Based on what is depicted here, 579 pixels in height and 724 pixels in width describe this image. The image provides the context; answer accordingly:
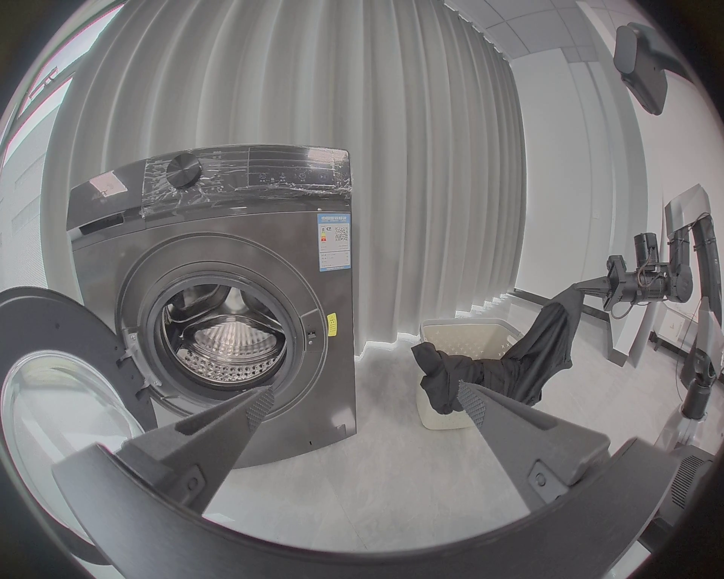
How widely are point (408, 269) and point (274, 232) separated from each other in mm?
871

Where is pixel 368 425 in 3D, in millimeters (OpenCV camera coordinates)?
(26, 508, 634)

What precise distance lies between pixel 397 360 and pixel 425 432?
1.461 feet

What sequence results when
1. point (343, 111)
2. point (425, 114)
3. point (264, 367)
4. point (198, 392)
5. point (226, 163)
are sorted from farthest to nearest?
point (425, 114) → point (343, 111) → point (264, 367) → point (198, 392) → point (226, 163)

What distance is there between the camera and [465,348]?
0.74 m

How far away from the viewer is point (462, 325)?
70.8cm

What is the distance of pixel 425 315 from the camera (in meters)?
1.27

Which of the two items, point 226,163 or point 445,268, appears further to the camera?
point 445,268

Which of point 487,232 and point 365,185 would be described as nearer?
point 365,185

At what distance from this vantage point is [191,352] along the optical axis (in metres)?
0.44

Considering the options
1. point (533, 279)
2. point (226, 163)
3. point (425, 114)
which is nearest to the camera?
point (226, 163)

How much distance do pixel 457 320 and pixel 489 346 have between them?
0.681ft

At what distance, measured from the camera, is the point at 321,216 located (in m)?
0.34

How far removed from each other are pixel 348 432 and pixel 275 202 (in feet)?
2.25

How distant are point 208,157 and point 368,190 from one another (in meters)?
0.71

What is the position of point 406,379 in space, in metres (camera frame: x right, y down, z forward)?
(0.213, 0.431, 0.871)

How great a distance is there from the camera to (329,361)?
0.44 m

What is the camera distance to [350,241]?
0.38 meters

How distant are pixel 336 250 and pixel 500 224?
1721 millimetres

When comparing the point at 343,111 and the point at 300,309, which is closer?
the point at 300,309

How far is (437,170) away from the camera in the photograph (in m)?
0.97

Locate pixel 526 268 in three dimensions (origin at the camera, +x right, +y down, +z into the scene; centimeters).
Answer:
(183.7, -22.9, 178.2)

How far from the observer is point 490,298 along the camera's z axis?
166.9 cm
